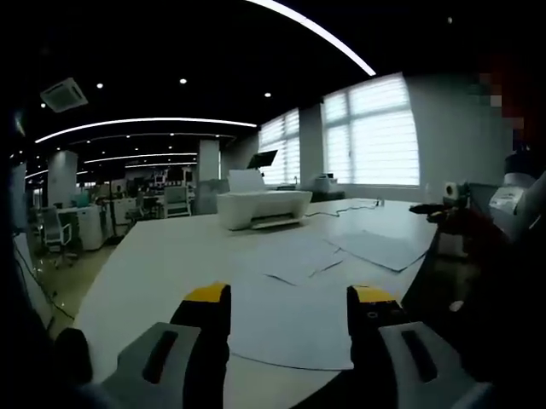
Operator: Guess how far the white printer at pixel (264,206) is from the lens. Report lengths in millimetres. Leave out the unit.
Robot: 784
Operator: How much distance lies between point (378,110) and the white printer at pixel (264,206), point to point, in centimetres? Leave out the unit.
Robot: 257.4
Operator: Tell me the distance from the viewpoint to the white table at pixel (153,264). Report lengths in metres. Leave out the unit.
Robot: 0.347
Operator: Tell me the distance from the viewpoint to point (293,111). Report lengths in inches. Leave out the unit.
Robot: 151.0
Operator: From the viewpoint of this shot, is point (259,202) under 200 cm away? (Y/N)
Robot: Y.
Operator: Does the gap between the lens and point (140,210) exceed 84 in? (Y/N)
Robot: Y.
